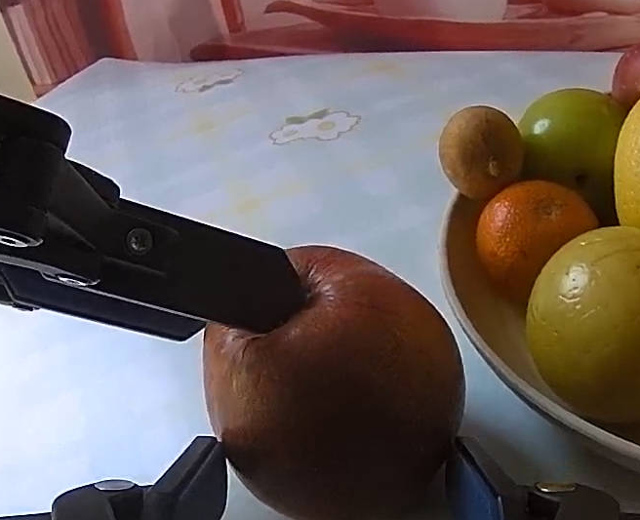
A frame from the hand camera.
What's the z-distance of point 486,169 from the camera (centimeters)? 21.3 centimeters.
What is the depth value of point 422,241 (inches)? 10.3 inches.
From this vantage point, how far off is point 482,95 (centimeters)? 35.4 centimeters.
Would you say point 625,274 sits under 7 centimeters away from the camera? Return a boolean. False
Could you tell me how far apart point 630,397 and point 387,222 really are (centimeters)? 14.3 centimeters.
